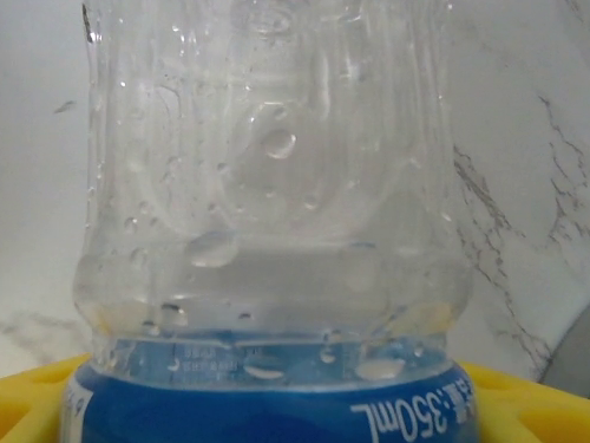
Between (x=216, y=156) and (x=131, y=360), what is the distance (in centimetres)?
6.5

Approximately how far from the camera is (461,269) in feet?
0.483

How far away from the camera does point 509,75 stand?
0.171m

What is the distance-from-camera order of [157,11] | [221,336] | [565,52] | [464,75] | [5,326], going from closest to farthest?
[221,336] → [5,326] → [157,11] → [464,75] → [565,52]

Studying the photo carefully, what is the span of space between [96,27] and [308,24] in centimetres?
5.8

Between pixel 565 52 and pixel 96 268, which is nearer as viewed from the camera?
pixel 96 268

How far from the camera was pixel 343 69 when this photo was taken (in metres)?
0.136

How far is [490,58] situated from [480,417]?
137 mm

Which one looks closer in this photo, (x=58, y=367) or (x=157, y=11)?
(x=58, y=367)

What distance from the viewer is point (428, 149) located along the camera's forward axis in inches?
5.80

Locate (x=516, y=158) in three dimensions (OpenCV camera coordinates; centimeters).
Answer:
(7.6, -2.2, 16.5)

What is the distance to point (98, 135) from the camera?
0.108 m

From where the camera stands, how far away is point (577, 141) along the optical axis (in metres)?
0.180

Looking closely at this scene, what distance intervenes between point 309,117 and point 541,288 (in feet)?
0.326

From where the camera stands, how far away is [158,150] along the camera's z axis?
0.110 meters

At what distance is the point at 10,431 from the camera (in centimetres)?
6.1

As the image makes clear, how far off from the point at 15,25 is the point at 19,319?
68 mm

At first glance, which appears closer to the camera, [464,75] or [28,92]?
[28,92]

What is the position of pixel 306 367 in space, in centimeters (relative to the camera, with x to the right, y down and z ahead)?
(0.1, 1.9, 6.0)

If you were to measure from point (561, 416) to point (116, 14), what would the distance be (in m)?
0.126

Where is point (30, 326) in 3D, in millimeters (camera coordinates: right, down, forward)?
(-58, 23, 96)

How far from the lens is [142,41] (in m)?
0.115

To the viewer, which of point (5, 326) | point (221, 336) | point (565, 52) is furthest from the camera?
point (565, 52)
